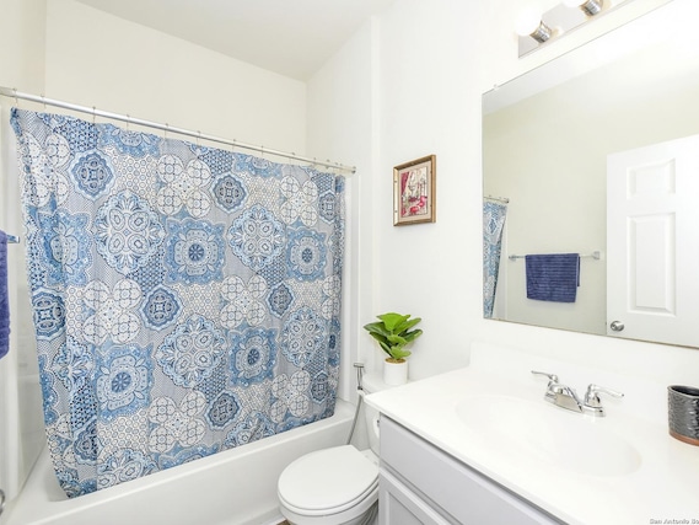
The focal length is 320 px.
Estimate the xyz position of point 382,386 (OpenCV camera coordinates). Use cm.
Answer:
(16, 60, 151)

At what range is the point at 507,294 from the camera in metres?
1.18

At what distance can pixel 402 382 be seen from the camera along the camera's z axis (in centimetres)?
150

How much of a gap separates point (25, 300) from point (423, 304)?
173 centimetres

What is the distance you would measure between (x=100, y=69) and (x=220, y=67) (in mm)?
686

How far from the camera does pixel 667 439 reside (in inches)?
27.9

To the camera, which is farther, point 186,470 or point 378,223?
point 378,223

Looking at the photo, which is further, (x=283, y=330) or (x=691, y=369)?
(x=283, y=330)

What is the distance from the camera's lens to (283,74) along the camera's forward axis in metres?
2.43

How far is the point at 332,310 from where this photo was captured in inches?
74.7

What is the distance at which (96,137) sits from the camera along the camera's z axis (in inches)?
50.1

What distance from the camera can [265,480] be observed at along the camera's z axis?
60.4 inches

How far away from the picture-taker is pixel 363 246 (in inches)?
75.3

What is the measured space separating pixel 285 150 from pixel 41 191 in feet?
5.22

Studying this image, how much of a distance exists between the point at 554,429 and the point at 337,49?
2.35 meters

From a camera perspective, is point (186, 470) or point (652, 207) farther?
point (186, 470)

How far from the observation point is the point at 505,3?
1159mm

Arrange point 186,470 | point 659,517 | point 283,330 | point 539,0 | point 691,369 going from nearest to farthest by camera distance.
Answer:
point 659,517 → point 691,369 → point 539,0 → point 186,470 → point 283,330

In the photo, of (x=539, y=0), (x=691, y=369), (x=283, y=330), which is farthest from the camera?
(x=283, y=330)

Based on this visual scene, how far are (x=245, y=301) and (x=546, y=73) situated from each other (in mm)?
1563

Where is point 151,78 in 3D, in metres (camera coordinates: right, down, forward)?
(-1.21, -1.13, 2.00)

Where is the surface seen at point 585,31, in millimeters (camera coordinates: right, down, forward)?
(749, -731, 972)

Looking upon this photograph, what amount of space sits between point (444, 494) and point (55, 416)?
1.42m
